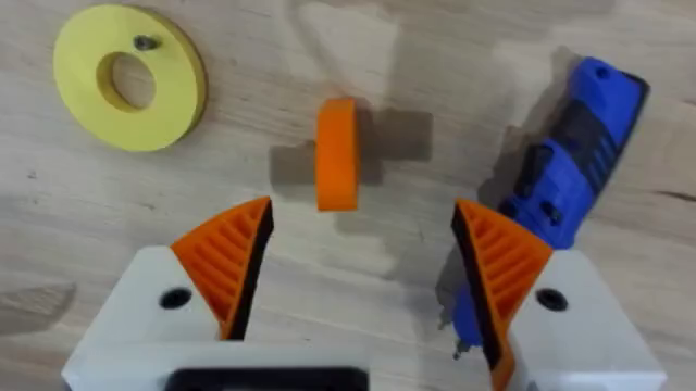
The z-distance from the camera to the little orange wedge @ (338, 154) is 8.1 in.
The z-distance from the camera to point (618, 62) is 10.1 in.
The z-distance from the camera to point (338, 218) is 12.0 in.
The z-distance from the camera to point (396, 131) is 10.9 in.
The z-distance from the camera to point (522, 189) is 10.1 in.
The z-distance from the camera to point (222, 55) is 10.2 in.
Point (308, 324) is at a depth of 13.6 in.
